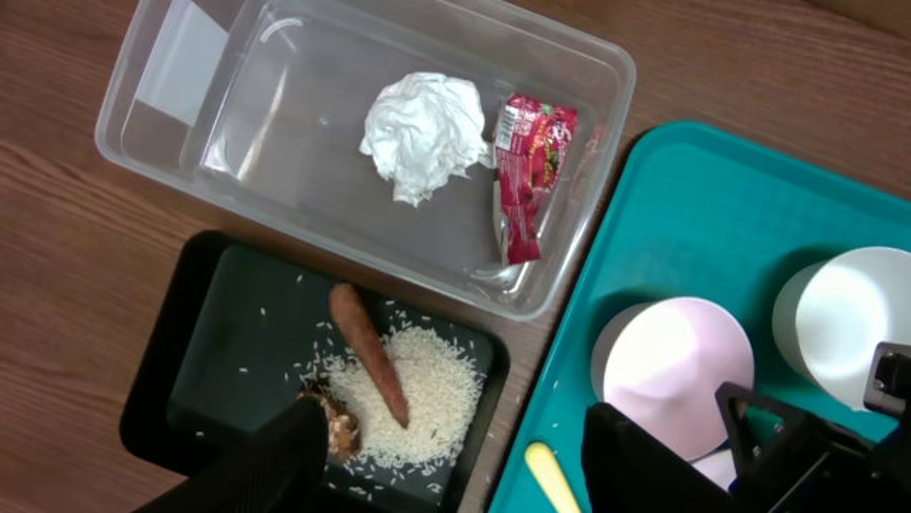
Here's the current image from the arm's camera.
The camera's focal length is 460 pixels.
| the brown sausage @ (346, 307) offset from gripper (L/R) (mm; positive means right) | -88 |
| L/R of the black tray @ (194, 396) w.r.t. gripper | left |
| the black tray depth along approach from fingertips (mm) | 229 |
